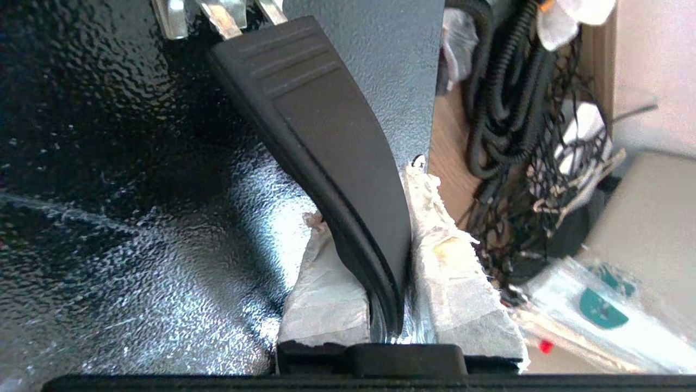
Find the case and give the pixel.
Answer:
[108,190]

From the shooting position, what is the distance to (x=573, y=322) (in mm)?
683

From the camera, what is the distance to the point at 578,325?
0.680 meters

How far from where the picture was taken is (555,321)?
69.7 cm
